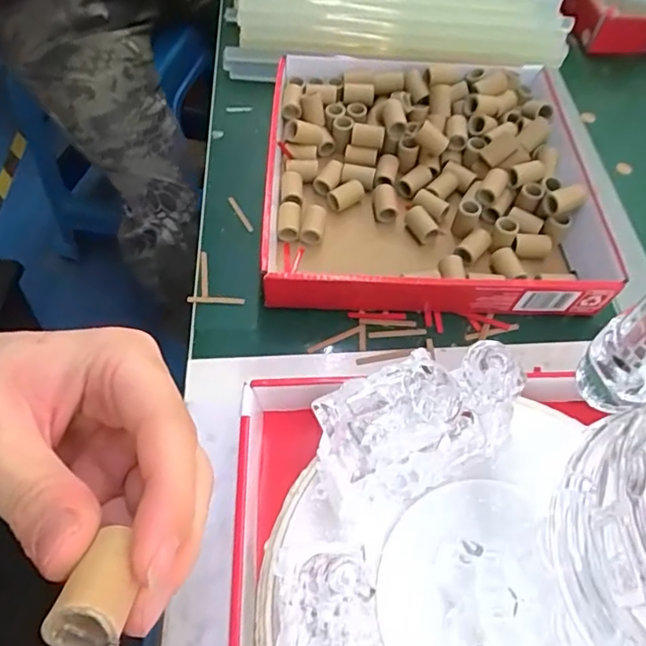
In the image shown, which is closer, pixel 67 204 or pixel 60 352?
pixel 60 352

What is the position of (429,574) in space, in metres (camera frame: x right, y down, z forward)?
(0.048, 0.113, 0.235)

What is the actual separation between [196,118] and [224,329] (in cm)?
113.1

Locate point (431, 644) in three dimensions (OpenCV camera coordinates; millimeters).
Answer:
(46, 136, 222)

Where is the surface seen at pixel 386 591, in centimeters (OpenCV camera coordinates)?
(2.8, 11.9, 23.4)

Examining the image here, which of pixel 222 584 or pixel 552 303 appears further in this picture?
pixel 552 303

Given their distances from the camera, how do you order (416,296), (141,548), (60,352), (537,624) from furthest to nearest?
(416,296)
(537,624)
(60,352)
(141,548)

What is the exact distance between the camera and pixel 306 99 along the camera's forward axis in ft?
1.40

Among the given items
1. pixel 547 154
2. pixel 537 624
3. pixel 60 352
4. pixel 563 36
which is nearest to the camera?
pixel 60 352

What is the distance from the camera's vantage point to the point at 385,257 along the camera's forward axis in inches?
15.97

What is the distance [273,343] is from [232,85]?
0.29m

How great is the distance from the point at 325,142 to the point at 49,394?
0.33 meters

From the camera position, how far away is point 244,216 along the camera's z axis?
1.357 ft

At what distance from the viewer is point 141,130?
0.75 meters

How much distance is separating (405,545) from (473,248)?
0.22 metres

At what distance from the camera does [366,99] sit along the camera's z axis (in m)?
0.44

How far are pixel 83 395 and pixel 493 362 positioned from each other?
0.15 meters

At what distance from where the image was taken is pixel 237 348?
0.35 meters

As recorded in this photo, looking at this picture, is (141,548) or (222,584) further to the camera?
(222,584)

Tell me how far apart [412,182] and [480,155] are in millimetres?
58

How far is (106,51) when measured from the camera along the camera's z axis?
780 millimetres

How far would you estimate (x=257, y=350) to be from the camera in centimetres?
34.9

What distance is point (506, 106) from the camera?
44.3cm
